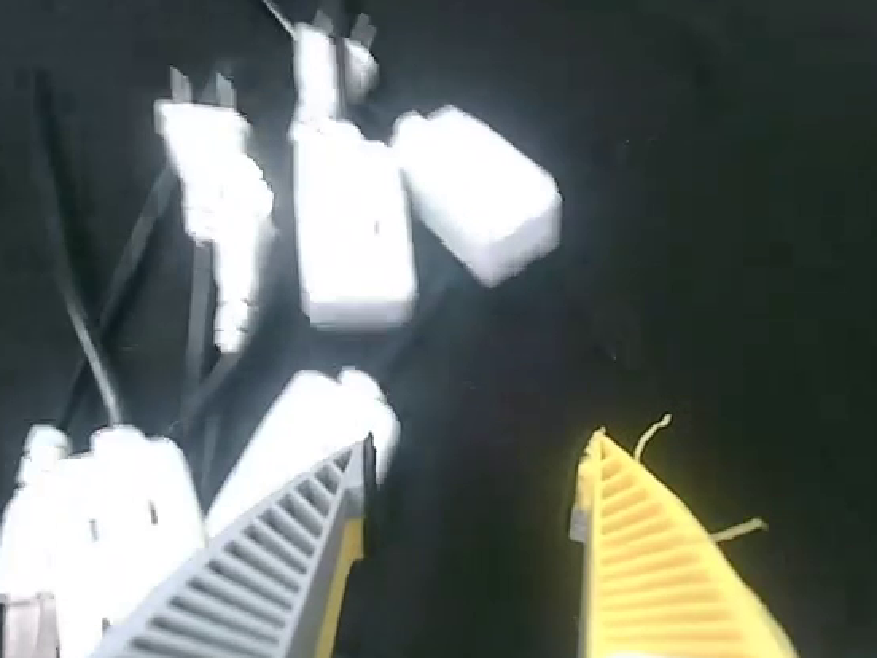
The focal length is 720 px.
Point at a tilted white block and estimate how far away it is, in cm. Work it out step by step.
Pixel: (478, 196)
Opposite edges: (430, 229), (513, 146)
Span in pixels = sqrt((513 - 430)^2 + (229 - 146)^2) = 117 px
Actual span: about 3.7 cm
Distance = focal length * actual span / span in pixels = 720 * 3.7 / 117 = 22.8 cm
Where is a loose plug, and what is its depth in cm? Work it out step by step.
Pixel: (210, 179)
Opposite edges: (184, 216), (271, 193)
Span in pixels = sqrt((271 - 184)^2 + (216 - 193)^2) = 90 px
Actual span: about 2.6 cm
Distance = focal length * actual span / span in pixels = 720 * 2.6 / 90 = 20.8 cm
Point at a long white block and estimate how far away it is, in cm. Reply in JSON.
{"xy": [354, 227], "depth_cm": 20.7}
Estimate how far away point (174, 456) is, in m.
0.168
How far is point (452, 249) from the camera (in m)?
0.219
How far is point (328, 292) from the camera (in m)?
0.198
